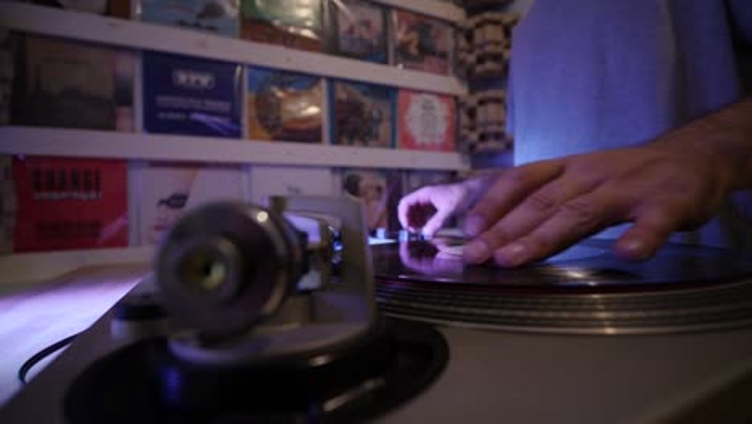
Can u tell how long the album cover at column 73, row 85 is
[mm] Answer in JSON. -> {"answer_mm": 352}
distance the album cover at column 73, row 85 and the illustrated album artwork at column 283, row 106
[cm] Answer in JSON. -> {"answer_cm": 65.2}
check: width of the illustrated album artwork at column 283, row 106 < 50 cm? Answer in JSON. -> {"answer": true}
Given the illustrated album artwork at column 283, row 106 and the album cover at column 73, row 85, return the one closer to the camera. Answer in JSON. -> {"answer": "album cover"}
